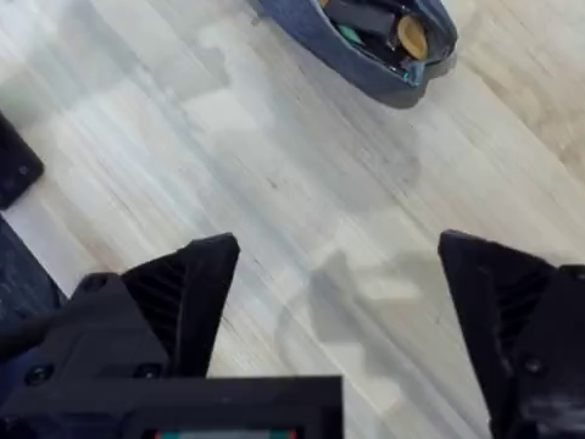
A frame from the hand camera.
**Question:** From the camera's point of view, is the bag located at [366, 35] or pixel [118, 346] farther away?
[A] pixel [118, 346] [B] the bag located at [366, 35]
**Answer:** [B]

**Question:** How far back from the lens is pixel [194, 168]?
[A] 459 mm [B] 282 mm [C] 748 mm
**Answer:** [A]

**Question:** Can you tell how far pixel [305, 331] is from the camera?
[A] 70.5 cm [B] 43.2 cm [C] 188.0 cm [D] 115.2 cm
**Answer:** [B]

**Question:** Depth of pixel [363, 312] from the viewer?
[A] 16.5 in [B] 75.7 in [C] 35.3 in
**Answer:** [A]

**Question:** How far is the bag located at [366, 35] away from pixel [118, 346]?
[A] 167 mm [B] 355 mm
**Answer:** [B]

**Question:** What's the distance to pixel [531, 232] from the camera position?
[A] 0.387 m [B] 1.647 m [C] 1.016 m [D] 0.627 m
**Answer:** [A]

